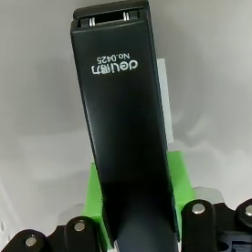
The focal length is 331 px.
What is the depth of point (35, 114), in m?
0.17
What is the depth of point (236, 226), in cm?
10.2
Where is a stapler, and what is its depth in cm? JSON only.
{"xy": [118, 132], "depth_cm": 12.6}
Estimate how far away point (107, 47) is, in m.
0.12
